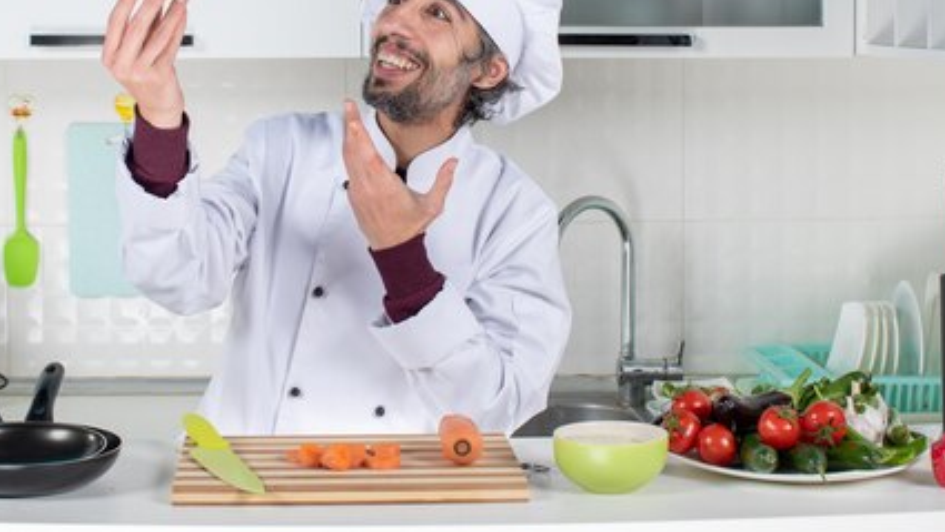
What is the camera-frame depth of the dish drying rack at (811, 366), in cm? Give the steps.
Opposite edges: (750, 356), (941, 397)
Actual size parallel to the image plane ≈ 33.2 cm
Apparent size = √((941 - 750)² + (397 - 356)²) = 195 px
Focal length ≈ 1830 px
Distance from the camera = focal length · actual size / apparent size = 1830 · 33.2 / 195 = 311.6 cm
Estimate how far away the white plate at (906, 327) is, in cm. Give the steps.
Opposite edges: (904, 280), (912, 375)
Actual size parallel to the image plane ≈ 16.5 cm
Apparent size = √((912 - 904)² + (375 - 280)²) = 95 px
Distance from the camera = focal length · actual size / apparent size = 1830 · 16.5 / 95 = 317.8 cm
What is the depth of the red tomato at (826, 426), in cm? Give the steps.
Opposite edges: (799, 423), (847, 423)
Actual size parallel to the image plane ≈ 5.0 cm
Apparent size = 847 - 799 = 48 px
Distance from the camera = focal length · actual size / apparent size = 1830 · 5.0 / 48 = 190.6 cm
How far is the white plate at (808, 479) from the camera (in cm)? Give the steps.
Opposite edges: (669, 463), (909, 470)
Actual size parallel to the image plane ≈ 25.0 cm
Apparent size = √((909 - 669)² + (470 - 463)²) = 240 px
Distance from the camera = focal length · actual size / apparent size = 1830 · 25.0 / 240 = 190.6 cm
